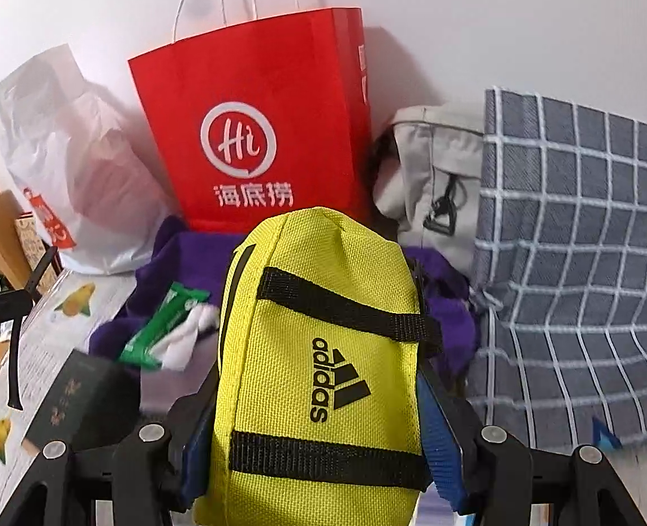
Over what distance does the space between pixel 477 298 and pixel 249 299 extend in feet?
0.797

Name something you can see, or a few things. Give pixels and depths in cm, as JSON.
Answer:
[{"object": "yellow fabric pouch", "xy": [316, 372], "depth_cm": 9.1}]

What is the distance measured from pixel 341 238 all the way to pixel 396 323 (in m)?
0.034

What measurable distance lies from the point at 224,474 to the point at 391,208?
33.1 cm

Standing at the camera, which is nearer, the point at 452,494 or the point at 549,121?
the point at 452,494

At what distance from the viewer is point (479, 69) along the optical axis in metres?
0.335

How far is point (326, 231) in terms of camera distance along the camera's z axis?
4.58 inches

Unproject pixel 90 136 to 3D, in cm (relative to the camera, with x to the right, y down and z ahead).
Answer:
(-27.6, -15.3, 32.8)

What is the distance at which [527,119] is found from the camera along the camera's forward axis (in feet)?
0.737

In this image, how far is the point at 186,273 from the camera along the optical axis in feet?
1.369

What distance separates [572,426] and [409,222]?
0.261 metres

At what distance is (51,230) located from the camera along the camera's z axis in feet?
1.198

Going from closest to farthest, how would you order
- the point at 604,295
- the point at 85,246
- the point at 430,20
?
the point at 604,295 < the point at 430,20 < the point at 85,246

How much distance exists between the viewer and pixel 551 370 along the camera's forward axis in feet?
0.811

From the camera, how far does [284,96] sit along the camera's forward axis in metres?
0.291

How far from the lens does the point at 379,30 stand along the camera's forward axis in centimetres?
33.3

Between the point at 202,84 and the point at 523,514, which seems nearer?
the point at 523,514

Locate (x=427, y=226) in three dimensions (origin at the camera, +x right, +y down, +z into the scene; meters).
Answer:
(0.106, -0.037, 0.344)
